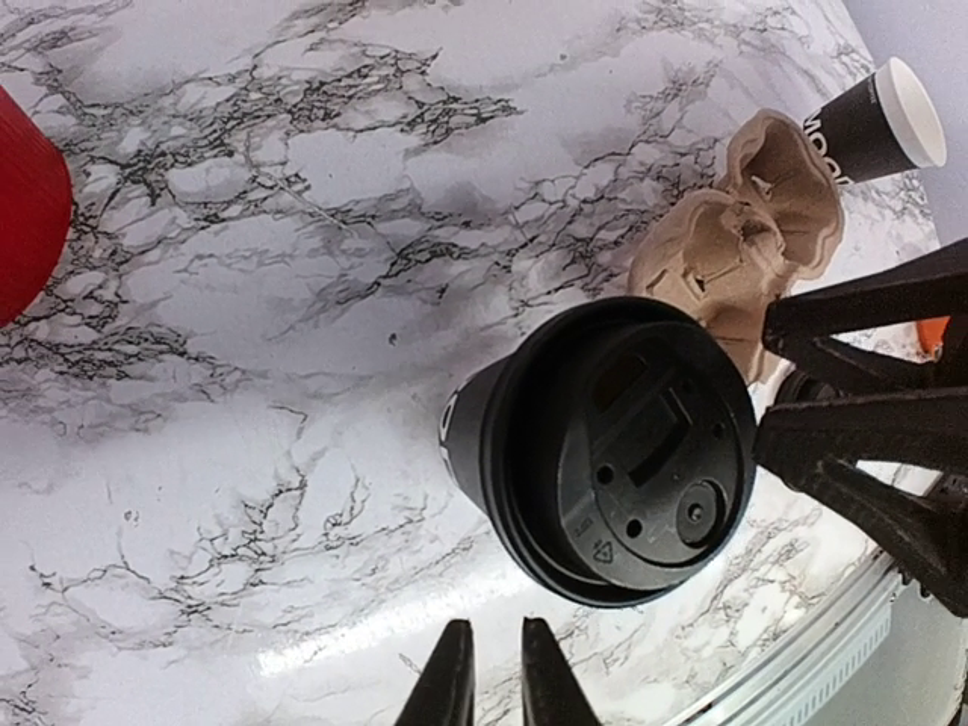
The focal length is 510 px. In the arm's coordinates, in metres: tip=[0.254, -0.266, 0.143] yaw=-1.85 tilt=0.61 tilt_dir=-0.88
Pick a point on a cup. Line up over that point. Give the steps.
Cup: pixel (879, 129)
Where the gripper would land: (389, 512)
Offset right in the image ≈ 0.312 m
Offset up in the image ≈ 0.229 m
Image right, in the arm's axes = (cos(yaw), sin(yaw)) = (cos(-1.85), sin(-1.85)) = (-0.276, -0.961)
Image up, in the arm's axes = (-sin(yaw), cos(yaw)) = (0.961, -0.276)
Move = offset right × image right + offset up × image up = 0.312 × (-0.276, -0.961) + 0.229 × (0.961, -0.276) = (0.134, -0.363) m
New position = tip + move = (0.254, -0.266) + (0.134, -0.363) = (0.388, -0.629) m
Length of the move = √(0.134² + (-0.363)²) = 0.387 m
Lined up before the move (within 0.02 m)? 0.387 ≥ 0.02, so no
